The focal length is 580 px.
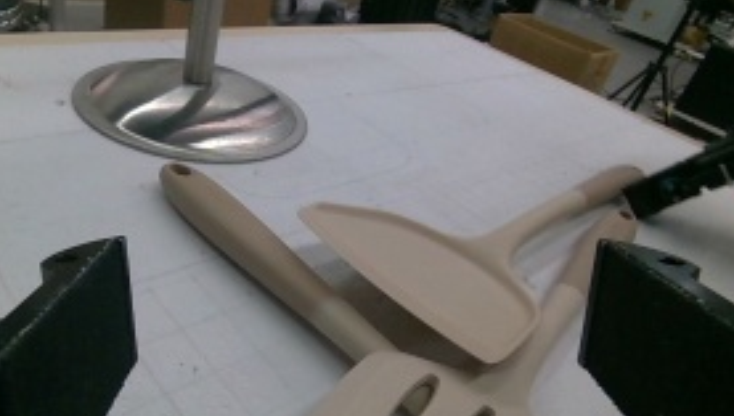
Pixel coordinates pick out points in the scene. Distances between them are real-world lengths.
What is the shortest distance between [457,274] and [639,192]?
203mm

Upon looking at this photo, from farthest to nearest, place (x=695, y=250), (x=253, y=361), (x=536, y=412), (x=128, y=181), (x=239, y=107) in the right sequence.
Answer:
(x=695, y=250) → (x=239, y=107) → (x=128, y=181) → (x=536, y=412) → (x=253, y=361)

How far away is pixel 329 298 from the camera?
0.222 meters

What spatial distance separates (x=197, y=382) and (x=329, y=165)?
0.614 ft

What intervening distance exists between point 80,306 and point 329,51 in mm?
494

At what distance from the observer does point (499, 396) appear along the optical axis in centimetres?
21.5

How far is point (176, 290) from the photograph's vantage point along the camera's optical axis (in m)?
0.225

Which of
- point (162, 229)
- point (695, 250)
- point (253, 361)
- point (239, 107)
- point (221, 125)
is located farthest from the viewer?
point (695, 250)

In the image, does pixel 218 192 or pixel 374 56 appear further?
pixel 374 56

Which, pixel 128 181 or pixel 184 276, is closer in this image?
pixel 184 276

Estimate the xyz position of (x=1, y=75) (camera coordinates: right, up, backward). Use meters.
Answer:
(-0.227, 0.083, -0.338)

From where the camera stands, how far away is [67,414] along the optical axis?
0.233 feet

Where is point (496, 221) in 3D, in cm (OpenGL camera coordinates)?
(7.6, -0.8, -35.2)

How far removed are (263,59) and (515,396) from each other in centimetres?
35.5

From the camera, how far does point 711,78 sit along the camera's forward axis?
112.23 inches

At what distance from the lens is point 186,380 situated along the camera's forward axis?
0.622 ft

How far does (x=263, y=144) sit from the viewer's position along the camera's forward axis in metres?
0.346

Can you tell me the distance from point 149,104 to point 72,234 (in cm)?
12.9

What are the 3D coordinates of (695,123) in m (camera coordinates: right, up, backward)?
(1.512, 0.388, -2.876)

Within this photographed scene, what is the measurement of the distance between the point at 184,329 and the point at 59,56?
272 millimetres

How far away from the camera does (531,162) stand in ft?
1.463

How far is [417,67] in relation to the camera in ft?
1.877

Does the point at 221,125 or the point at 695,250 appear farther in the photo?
the point at 695,250
